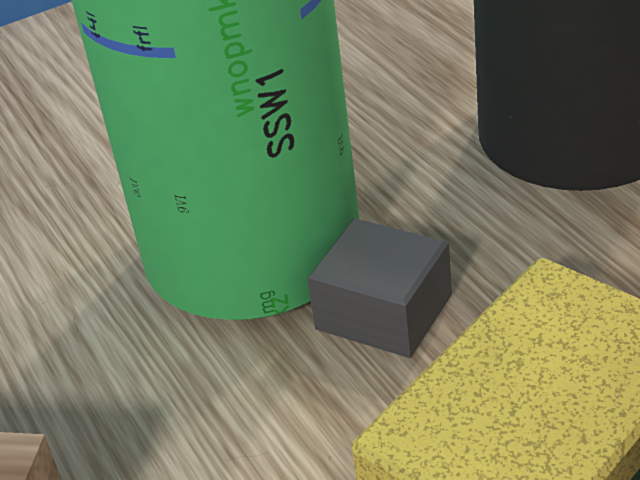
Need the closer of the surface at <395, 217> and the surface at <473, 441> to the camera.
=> The surface at <473, 441>.
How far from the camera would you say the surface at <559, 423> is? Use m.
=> 0.33 m.
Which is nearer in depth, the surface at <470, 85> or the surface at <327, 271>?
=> The surface at <327, 271>.
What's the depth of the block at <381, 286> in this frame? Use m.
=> 0.38 m.
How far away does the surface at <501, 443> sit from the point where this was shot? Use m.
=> 0.33 m.
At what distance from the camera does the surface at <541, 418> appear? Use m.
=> 0.33 m.
